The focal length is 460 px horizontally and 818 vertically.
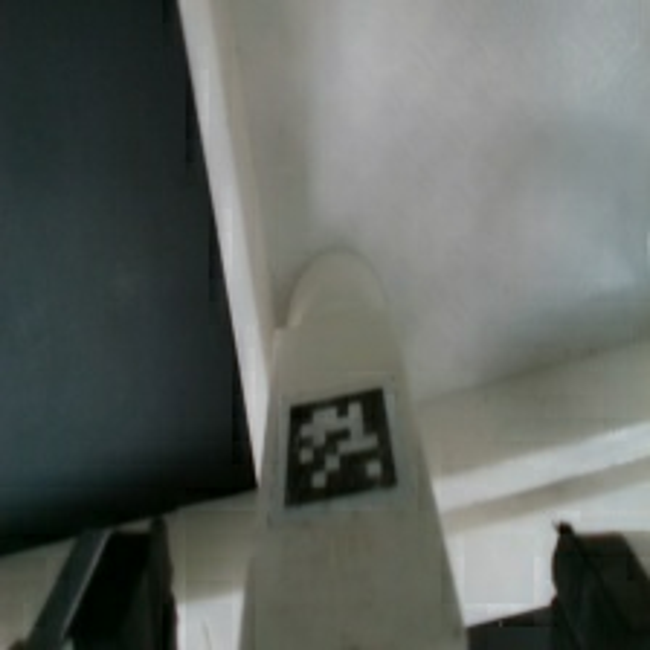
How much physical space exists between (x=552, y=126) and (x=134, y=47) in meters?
0.122

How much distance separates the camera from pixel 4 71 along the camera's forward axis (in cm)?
13.1

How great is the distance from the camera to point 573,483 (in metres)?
0.134

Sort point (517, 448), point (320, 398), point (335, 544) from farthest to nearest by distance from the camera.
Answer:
point (517, 448), point (320, 398), point (335, 544)

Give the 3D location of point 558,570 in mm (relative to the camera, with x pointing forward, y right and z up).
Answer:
(81, 40, -25)

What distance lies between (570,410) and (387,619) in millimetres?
99

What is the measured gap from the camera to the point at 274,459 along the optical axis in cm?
8.5

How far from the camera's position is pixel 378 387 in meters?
0.095

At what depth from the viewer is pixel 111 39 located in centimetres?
13.0

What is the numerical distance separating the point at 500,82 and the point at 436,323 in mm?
45

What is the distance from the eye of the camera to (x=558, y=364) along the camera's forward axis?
15.2 centimetres

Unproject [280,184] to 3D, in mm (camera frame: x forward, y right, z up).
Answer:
(138, -15, 23)

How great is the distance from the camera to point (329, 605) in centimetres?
6.4

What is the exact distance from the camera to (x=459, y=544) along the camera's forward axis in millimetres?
136

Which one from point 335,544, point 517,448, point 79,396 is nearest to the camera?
point 335,544

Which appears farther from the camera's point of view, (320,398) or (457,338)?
(457,338)

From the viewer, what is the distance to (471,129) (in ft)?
0.447

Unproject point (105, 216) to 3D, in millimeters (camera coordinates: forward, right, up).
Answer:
(140, -68, 18)

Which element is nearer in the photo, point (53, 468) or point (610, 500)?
point (610, 500)

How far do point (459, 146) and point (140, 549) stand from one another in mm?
106

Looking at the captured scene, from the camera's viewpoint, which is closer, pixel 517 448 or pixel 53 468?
pixel 517 448

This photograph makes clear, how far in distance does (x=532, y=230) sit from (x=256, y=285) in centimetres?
8.6

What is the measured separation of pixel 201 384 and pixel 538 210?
0.368 feet
